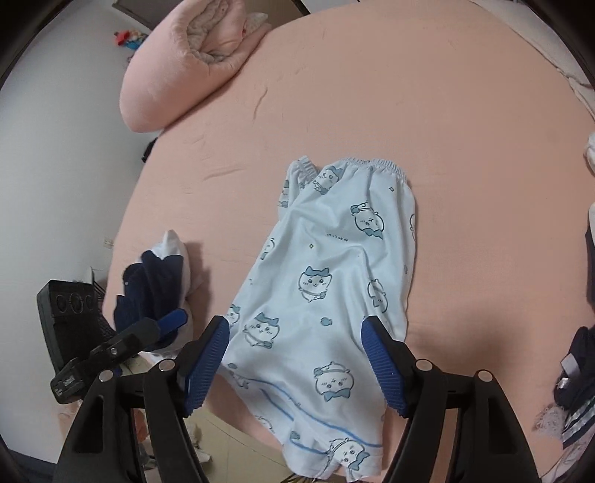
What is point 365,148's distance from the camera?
27.9cm

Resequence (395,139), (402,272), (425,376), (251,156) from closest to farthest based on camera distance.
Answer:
(425,376) < (402,272) < (395,139) < (251,156)

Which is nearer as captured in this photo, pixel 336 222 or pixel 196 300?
pixel 336 222

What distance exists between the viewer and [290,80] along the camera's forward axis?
1.369 ft

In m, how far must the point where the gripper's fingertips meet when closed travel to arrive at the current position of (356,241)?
0.114

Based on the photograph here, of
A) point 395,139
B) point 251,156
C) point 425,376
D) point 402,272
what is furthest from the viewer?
point 251,156

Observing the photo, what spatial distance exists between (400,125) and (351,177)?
13.7 centimetres

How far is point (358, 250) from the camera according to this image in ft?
0.687

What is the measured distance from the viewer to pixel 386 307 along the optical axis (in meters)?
0.189

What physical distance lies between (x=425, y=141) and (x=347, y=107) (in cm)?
14.5

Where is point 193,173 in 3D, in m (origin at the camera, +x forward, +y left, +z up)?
(0.493, 0.250, 0.209)

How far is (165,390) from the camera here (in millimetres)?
62

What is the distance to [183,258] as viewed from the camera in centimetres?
32.2

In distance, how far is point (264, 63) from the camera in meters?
0.525

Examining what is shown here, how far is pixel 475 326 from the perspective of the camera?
0.534 feet

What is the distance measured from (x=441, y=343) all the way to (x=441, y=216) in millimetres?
130

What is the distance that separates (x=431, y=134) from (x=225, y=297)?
0.364m

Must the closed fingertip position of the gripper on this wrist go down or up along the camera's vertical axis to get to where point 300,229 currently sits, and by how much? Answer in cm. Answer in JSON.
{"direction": "up", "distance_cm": 6.9}

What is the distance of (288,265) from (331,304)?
6.4 centimetres

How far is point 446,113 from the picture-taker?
0.222 metres

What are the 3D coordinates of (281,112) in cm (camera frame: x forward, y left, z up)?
(39.1, 3.1, 29.4)

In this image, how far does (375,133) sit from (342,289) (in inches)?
8.84

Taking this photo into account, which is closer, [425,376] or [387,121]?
[425,376]

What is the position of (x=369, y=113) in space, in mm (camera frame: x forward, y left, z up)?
(288, -110, 223)

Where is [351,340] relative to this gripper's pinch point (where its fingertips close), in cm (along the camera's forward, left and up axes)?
(5.7, -4.6, -3.2)

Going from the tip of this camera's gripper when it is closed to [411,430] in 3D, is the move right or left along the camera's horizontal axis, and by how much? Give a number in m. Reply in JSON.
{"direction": "right", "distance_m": 0.032}

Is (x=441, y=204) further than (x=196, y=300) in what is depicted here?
No
